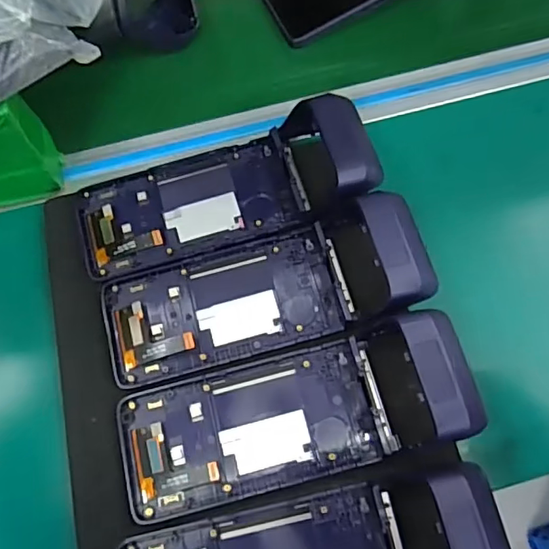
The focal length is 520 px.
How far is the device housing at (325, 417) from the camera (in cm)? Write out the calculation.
Edge pixels: (122, 463), (469, 367)
True span ≈ 23.1 cm
Span in the image = √((469 - 122)² + (463 - 367)²) = 360 px
Distance = focal length × true span / span in the image = 520 × 23.1 / 360 = 33.4 cm
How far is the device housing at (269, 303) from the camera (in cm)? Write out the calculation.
Edge pixels: (109, 348), (421, 239)
True span ≈ 23.2 cm
Span in the image = √((421 - 109)² + (348 - 239)²) = 330 px
Distance = focal length × true span / span in the image = 520 × 23.2 / 330 = 36.6 cm
